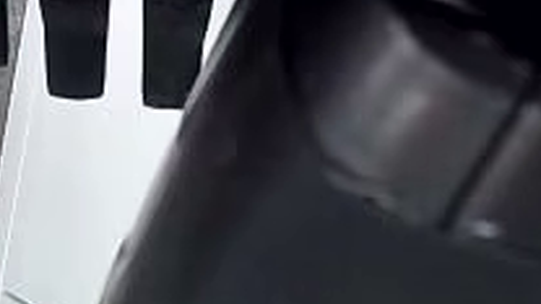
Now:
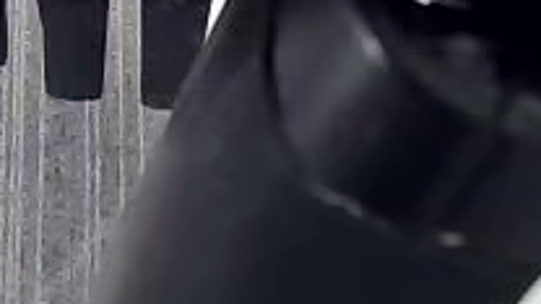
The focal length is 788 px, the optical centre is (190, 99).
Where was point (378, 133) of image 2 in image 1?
on the gripper
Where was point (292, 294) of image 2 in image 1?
on the gripper
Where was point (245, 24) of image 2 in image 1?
on the gripper
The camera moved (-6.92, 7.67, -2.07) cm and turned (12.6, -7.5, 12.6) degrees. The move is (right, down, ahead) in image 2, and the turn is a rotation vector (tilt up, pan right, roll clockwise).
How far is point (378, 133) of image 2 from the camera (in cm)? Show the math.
Same point in image 1: it moves with the camera, so can't triangulate
Estimated depth ≈ 5.5 cm
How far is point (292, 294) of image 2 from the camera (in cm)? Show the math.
Same point in image 1: it moves with the camera, so can't triangulate
Estimated depth ≈ 6.4 cm
